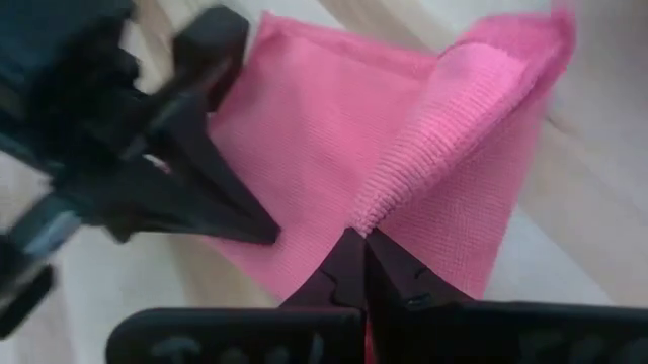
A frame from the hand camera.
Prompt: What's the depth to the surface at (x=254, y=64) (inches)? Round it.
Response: 9 in.

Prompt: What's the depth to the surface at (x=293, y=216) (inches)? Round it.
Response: 7 in.

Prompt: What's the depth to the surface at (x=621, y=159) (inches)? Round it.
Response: 6 in.

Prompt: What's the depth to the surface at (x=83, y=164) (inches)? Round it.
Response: 5 in.

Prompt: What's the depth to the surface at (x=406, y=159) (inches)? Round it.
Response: 5 in.

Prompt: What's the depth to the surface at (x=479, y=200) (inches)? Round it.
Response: 6 in.

